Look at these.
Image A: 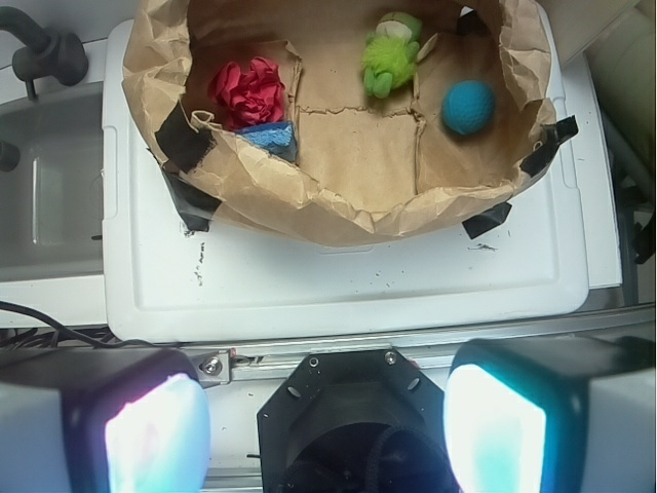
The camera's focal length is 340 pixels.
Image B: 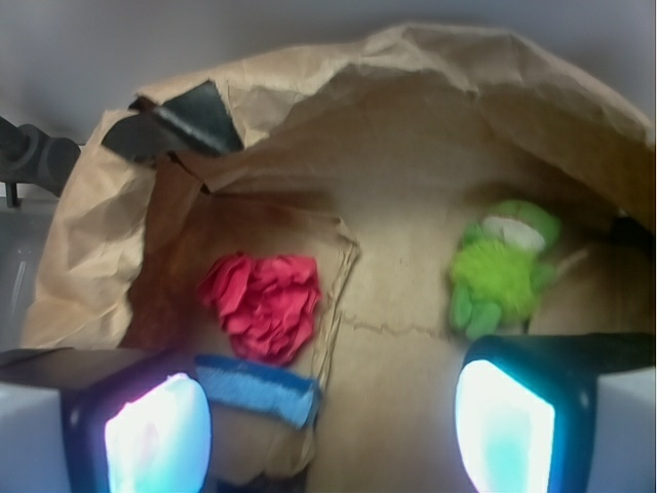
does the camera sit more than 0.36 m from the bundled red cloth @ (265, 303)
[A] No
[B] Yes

[A]

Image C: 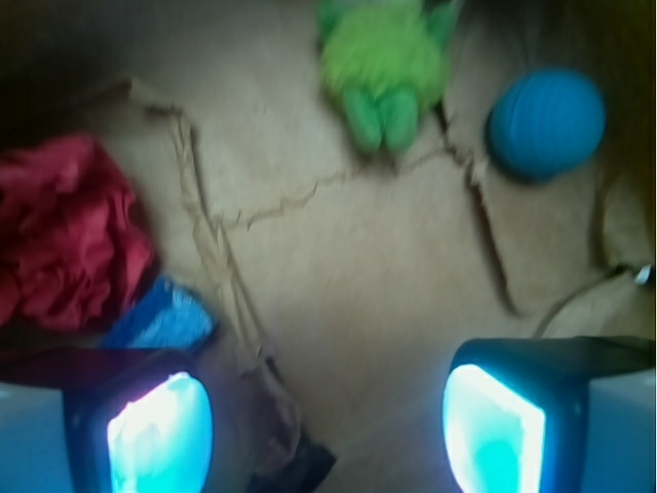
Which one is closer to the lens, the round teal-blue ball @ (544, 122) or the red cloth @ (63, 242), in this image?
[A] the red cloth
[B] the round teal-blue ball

[A]

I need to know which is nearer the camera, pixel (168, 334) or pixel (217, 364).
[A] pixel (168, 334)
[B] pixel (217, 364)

[A]

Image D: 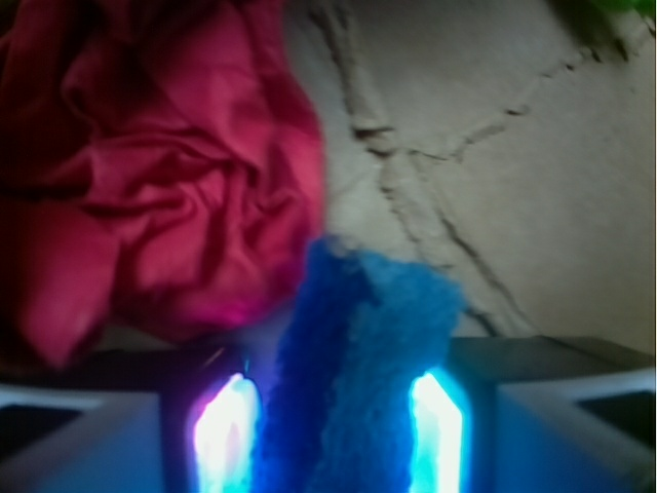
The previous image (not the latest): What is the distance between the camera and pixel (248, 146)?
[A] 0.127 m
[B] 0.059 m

[A]

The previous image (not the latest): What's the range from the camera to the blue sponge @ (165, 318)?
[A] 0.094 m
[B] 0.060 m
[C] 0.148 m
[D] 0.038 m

[A]

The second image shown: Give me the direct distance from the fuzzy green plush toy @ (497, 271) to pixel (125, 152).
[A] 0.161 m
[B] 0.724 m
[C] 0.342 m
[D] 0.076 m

[A]

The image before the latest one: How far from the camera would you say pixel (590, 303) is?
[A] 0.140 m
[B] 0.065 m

[A]

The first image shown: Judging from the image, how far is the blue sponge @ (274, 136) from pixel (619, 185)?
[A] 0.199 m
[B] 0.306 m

[B]

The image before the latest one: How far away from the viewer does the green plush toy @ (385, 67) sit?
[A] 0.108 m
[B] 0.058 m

[A]

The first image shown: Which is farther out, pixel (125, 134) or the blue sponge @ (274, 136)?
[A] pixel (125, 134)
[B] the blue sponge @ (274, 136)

[A]

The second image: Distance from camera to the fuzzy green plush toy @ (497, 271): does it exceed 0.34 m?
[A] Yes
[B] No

[B]

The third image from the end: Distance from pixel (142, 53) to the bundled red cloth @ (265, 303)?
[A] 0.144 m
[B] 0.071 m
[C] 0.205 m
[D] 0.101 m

[A]

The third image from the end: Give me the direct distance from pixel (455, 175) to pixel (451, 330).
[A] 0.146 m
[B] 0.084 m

[B]

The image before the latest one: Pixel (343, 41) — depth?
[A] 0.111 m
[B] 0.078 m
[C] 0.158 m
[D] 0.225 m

[A]

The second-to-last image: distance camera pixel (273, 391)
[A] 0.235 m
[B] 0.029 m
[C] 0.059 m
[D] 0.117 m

[D]

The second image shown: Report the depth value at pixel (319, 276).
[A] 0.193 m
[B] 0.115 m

[A]

